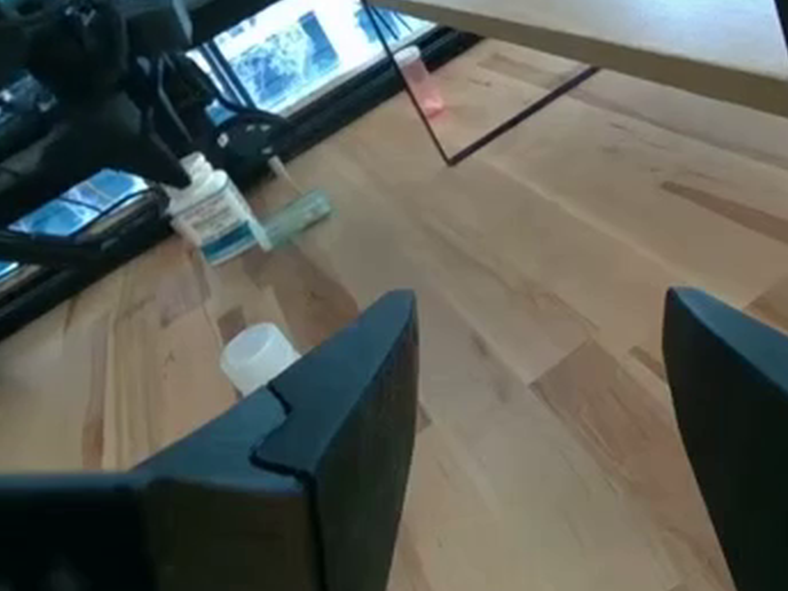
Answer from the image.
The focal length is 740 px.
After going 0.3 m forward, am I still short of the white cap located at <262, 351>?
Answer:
No.
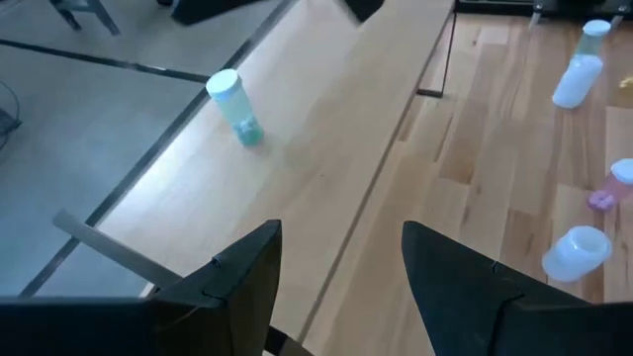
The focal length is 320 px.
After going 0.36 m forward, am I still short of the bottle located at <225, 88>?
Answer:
No.
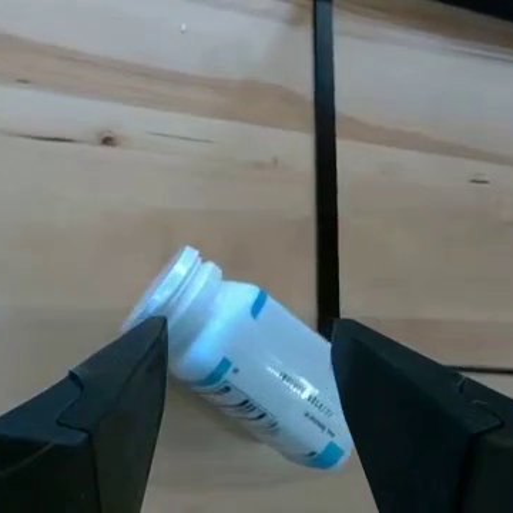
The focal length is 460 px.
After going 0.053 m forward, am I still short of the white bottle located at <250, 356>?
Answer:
No.
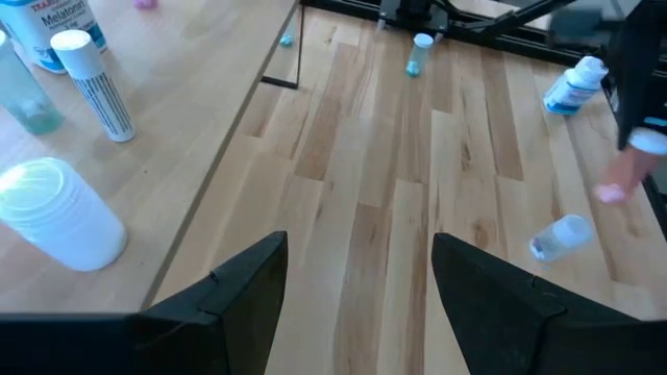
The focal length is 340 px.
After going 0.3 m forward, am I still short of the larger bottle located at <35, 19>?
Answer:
No.
